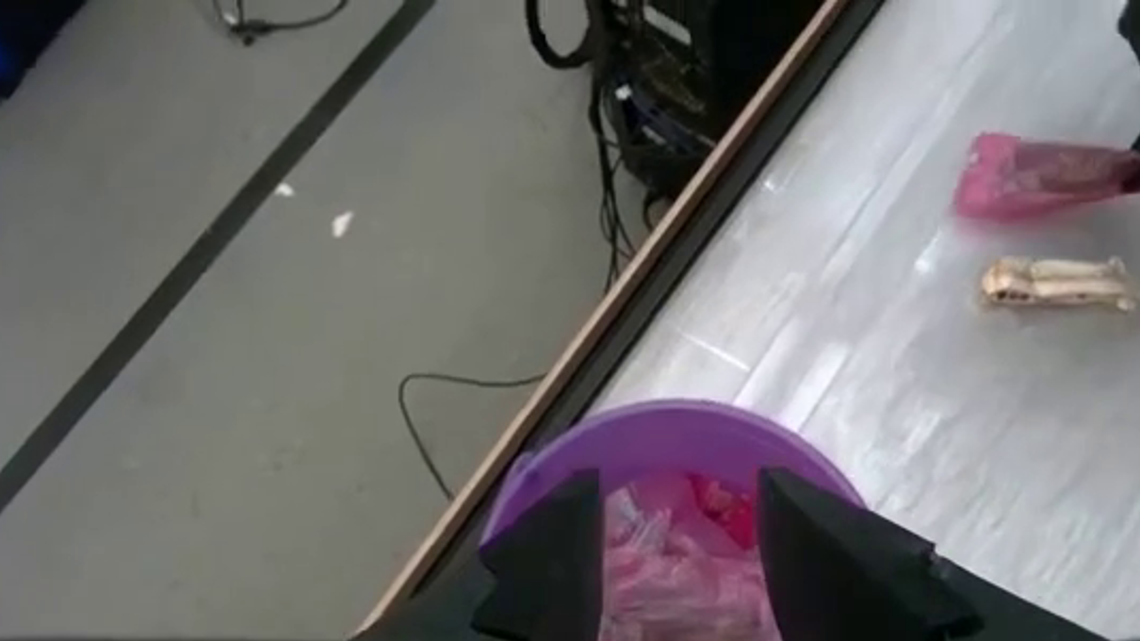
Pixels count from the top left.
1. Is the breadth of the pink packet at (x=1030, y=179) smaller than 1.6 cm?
no
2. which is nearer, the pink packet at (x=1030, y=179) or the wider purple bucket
the wider purple bucket
